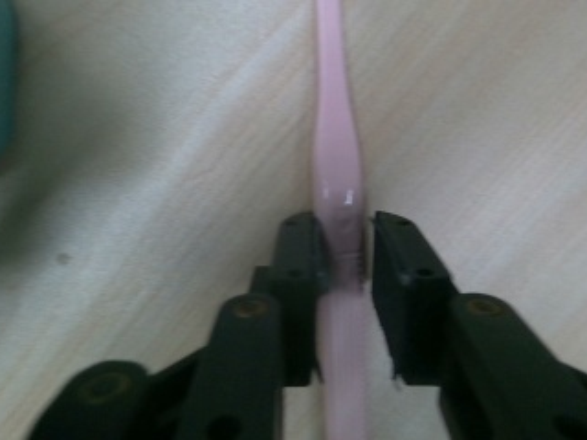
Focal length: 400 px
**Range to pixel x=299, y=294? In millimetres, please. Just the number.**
67

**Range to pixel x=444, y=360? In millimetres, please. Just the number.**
68

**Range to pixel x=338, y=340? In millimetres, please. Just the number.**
97

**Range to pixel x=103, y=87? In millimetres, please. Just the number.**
96

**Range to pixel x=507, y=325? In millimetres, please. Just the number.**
61

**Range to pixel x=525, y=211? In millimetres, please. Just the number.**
114

